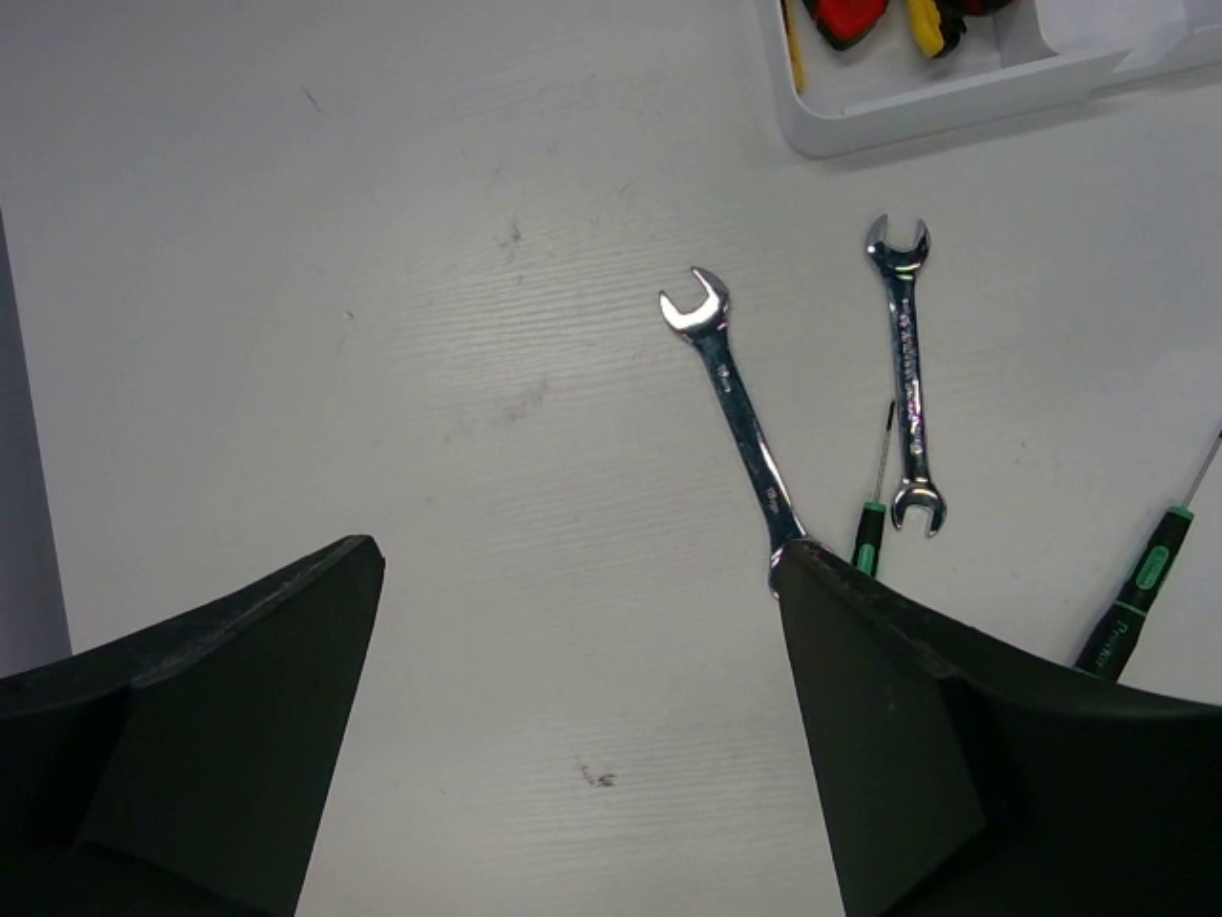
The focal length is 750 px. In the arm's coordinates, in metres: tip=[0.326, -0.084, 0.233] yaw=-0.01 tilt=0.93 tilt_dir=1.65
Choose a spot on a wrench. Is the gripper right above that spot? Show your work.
Wrench: at (898, 266)
Where the gripper would land: (641, 523)
Error right in the image ≈ 0.121 m
Error up in the image ≈ 0.121 m
Image right, in the arm's axes = (cos(yaw), sin(yaw)) = (cos(-0.01), sin(-0.01)) = (1.000, -0.010)
Image up, in the arm's axes = (-sin(yaw), cos(yaw)) = (0.010, 1.000)
Move = error right × image right + error up × image up = 0.121 × (1.000, -0.010) + 0.121 × (0.010, 1.000) = (0.122, 0.120) m
Target = tip + move = (0.326, -0.084) + (0.122, 0.120) = (0.448, 0.036) m
Distance to move = √(0.122² + 0.120²) = 0.171 m
Lined up (within 0.02 m)? 0.171 ≥ 0.02, so no
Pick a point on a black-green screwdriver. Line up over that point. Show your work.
Black-green screwdriver: at (1110, 648)
Where the gripper would land: (641, 523)
Error right in the image ≈ 0.210 m
Error up in the image ≈ -0.054 m
Image right, in the arm's axes = (cos(yaw), sin(yaw)) = (cos(-0.01), sin(-0.01)) = (1.000, -0.010)
Image up, in the arm's axes = (-sin(yaw), cos(yaw)) = (0.010, 1.000)
Move = error right × image right + error up × image up = 0.210 × (1.000, -0.010) + (-0.054) × (0.010, 1.000) = (0.209, -0.056) m
Target = tip + move = (0.326, -0.084) + (0.209, -0.056) = (0.535, -0.140) m
Distance to move = √(0.209² + (-0.056)²) = 0.216 m
Lined up to begin with (within 0.02 m)? 0.216 ≥ 0.02, so no
